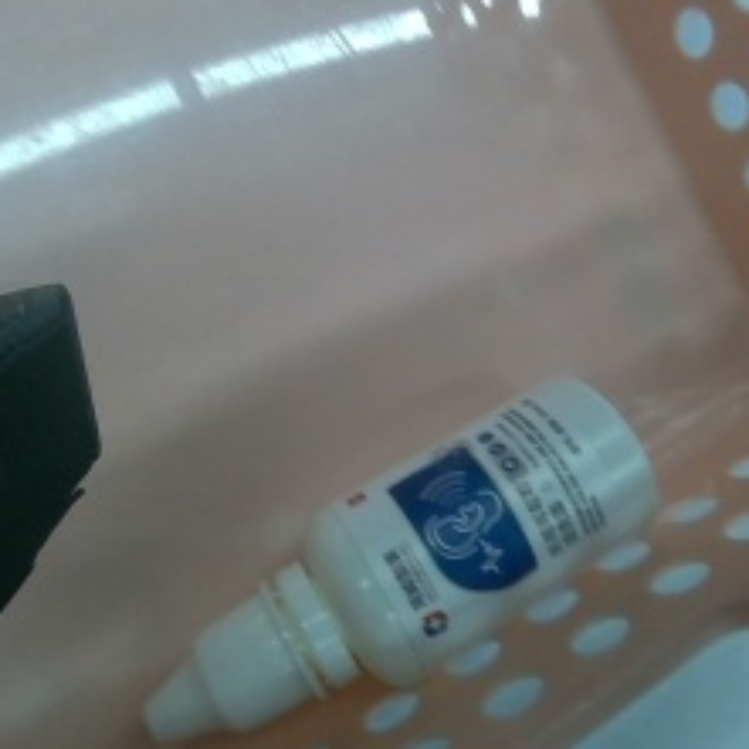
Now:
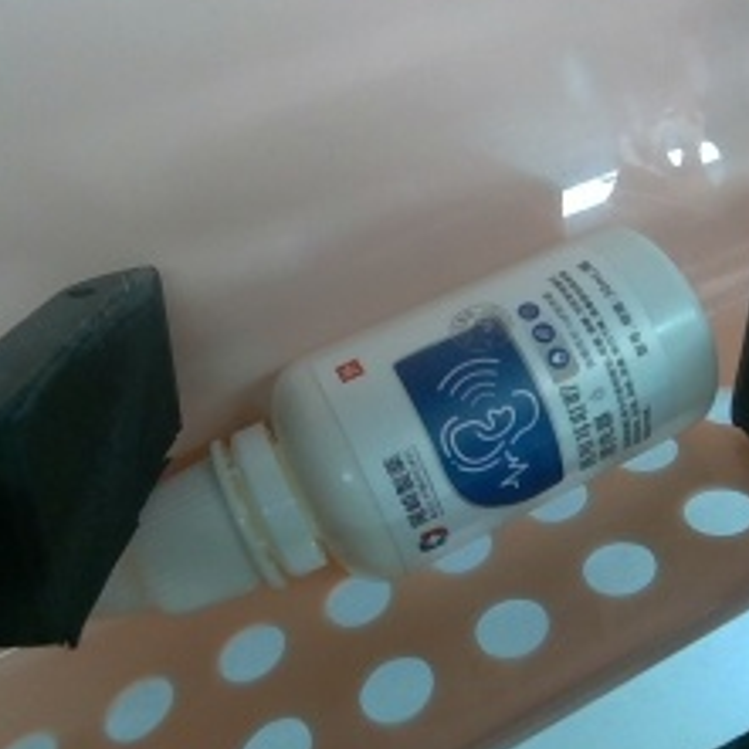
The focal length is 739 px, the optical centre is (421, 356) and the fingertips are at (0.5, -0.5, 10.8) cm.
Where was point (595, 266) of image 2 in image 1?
[535, 401]
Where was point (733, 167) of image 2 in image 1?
[656, 331]
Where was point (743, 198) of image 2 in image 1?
[675, 355]
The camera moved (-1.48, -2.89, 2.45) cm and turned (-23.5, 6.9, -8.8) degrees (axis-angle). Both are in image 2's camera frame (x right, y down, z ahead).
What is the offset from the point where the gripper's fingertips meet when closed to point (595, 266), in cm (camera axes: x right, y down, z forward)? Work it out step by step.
Match in image 1: (535, 401)
Lens distortion: small
With the camera's turn undone = (535, 401) rotated by (23.5, -6.9, 8.8) degrees = (464, 100)
Shift in y = 100 - 266 = -166 px
Pixels from centre = 100 - 356 = -256 px
Depth = (focal length · move down - pixels from centre · move ahead) / shift = (739 · (-2.89) - (-256) · 2.45) / (-166) = (-2135.71 - (-627.2)) / (-166) = -1508.51 / (-166) = 9.1 cm
Right of the camera = (x - centre x) · depth / focal length = (595 - 421) · 9.1 / 739 = 2.1 cm
Down from the camera = (y - centre y) · depth / focal length = (266 - 356) · 9.1 / 739 = -1.1 cm
From the fingertips = (right, down, depth) - fingertips = (2.1, -1.1, 9.1) - (0.5, -0.5, 10.8) = (1.6, -0.6, -1.7) cm
If I closed now, would that point be between the fingertips? maybe
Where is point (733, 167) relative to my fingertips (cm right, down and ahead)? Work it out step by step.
Match in image 1: (656, 331)
Lens distortion: small
With the camera's turn undone = (656, 331) rotated by (23.5, -6.9, 8.8) degrees = (603, 46)
Shift in x = 603 - 733 = -130 px
Pixels from centre = 603 - 421 = 182 px
Depth = (focal length · move right - pixels from centre · move ahead) / shift = (739 · (-1.48) - 182 · 2.45) / (-130) = (-1093.72 - 445.9) / (-130) = -1539.62 / (-130) = 11.8 cm
Right of the camera = (x - centre x) · depth / focal length = (733 - 421) · 11.8 / 739 = 5.0 cm
Down from the camera = (y - centre y) · depth / focal length = (167 - 356) · 11.8 / 739 = -3.0 cm
From the fingertips = (right, down, depth) - fingertips = (5.0, -3.0, 11.8) - (0.5, -0.5, 10.8) = (4.5, -2.5, 1.0) cm
If I closed now, would that point be between the fingertips? no
